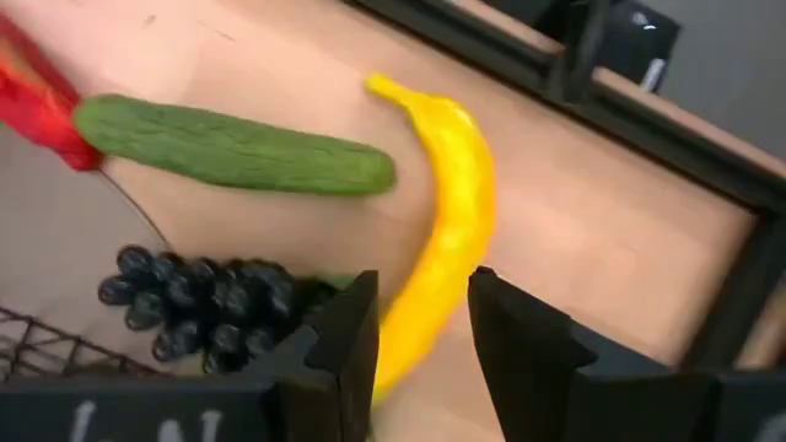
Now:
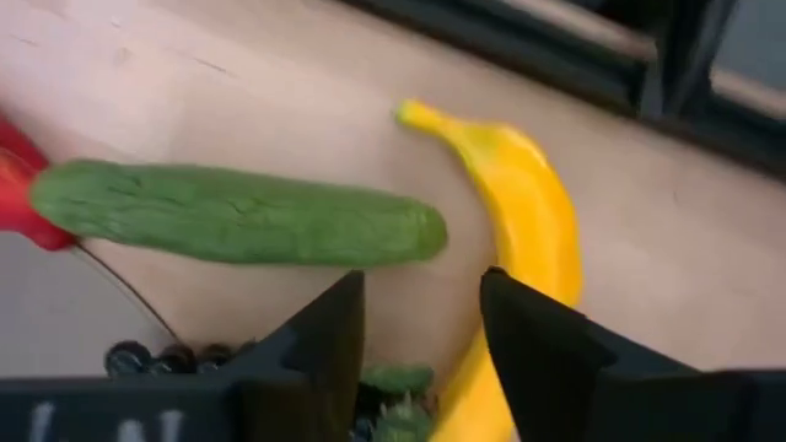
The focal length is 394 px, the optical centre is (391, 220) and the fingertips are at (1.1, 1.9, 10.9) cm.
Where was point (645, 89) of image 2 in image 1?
[551, 79]
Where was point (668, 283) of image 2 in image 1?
[567, 234]
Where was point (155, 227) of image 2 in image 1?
[169, 150]
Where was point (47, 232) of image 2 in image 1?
[78, 151]
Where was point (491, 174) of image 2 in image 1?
[435, 135]
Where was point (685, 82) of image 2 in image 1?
[577, 75]
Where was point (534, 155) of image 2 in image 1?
[467, 121]
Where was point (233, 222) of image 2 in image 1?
[232, 151]
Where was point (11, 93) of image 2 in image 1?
[54, 42]
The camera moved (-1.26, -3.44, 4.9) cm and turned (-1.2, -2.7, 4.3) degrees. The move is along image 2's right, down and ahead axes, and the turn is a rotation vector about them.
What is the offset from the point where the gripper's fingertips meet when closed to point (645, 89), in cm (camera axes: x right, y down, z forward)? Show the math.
Match in image 1: (551, 79)
Lens distortion: small
Corrected for the turn = (551, 79) rotated by (1.2, 2.7, -4.3) degrees = (563, 54)
Disparity in x = 563 - 645 = -82 px
Pixels from centre = 563 - 391 = 172 px
Depth = (focal length * move right - pixels from centre * move ahead) / disparity = (394 * (-1.26) - 172 * 4.9) / (-82) = (-496.44 - 842.8) / (-82) = -1339.24 / (-82) = 16.3 cm
Right of the camera ~ 10.7 cm
Down from the camera ~ -5.5 cm
From the fingertips = (right, down, depth) - fingertips = (10.7, -5.5, 16.3) - (1.1, 1.9, 10.9) = (9.6, -7.4, 5.4) cm
Between the fingers? no
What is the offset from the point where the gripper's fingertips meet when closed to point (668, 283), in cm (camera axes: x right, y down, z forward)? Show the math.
Match in image 1: (567, 234)
Lens distortion: small
Corrected for the turn = (567, 234) rotated by (1.2, 2.7, -4.3) degrees = (590, 212)
Disparity in x = 590 - 668 = -78 px
Pixels from centre = 590 - 391 = 199 px
Depth = (focal length * move right - pixels from centre * move ahead) / disparity = (394 * (-1.26) - 199 * 4.9) / (-78) = (-496.44 - 975.1) / (-78) = -1471.54 / (-78) = 18.9 cm
Right of the camera ~ 13.6 cm
Down from the camera ~ 3.0 cm
From the fingertips = (right, down, depth) - fingertips = (13.6, 3.0, 18.9) - (1.1, 1.9, 10.9) = (12.5, 1.1, 8.0) cm
Between the fingers? no
